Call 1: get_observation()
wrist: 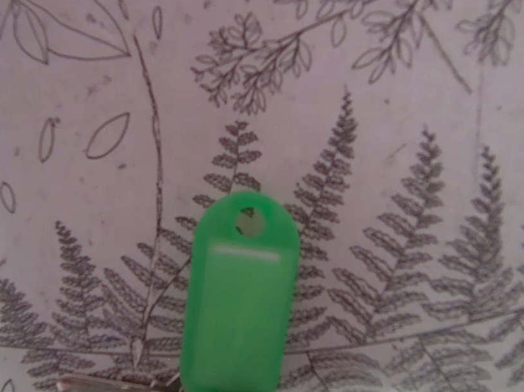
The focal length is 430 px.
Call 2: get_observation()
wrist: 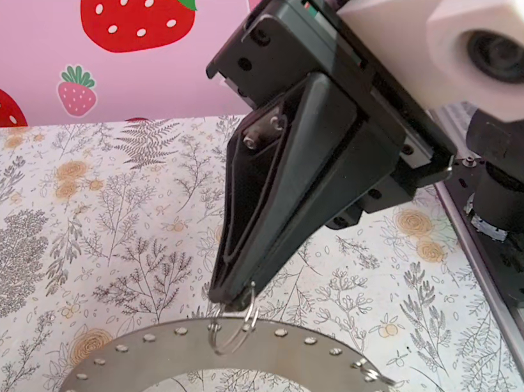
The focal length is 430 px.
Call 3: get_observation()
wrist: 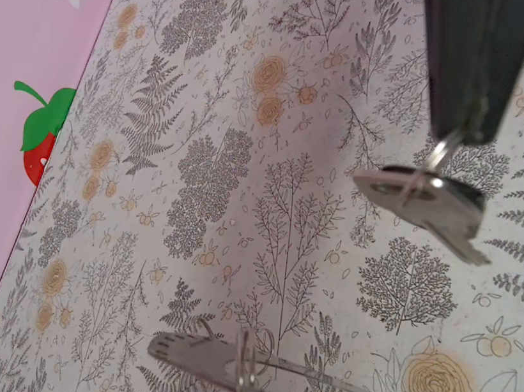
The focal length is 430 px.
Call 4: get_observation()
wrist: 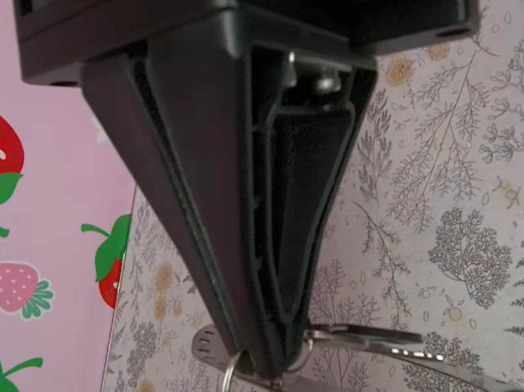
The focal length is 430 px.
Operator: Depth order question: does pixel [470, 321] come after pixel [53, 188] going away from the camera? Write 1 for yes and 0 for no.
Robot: 0
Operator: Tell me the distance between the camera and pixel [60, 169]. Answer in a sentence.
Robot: Pixel [60, 169] sits 26.5 inches from the camera.
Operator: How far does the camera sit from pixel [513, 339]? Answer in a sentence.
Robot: The depth of pixel [513, 339] is 12.4 inches.
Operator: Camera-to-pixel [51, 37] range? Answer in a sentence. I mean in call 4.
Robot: The estimated depth of pixel [51, 37] from the camera is 3.7 inches.
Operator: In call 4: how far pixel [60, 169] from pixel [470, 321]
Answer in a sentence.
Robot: Going straight from pixel [60, 169] to pixel [470, 321] covers 23.7 inches.
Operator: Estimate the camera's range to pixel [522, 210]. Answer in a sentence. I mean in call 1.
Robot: Pixel [522, 210] appears at a camera distance of 3.7 inches.
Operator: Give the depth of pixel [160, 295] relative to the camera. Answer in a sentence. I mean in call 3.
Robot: Pixel [160, 295] sits 15.9 inches from the camera.
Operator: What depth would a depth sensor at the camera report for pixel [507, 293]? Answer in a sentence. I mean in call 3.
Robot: Judging by eye, pixel [507, 293] is 10.5 inches from the camera.
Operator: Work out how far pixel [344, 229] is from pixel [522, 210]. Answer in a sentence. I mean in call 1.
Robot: As the crow flies, pixel [344, 229] to pixel [522, 210] is 1.5 inches.
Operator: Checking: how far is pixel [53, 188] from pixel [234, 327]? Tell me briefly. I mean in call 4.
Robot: Straight-line distance, pixel [53, 188] to pixel [234, 327]: 25.5 inches.
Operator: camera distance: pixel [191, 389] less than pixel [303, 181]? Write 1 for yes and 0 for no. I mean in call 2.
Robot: 0
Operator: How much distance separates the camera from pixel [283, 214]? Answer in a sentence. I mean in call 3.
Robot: Pixel [283, 214] sits 14.3 inches from the camera.
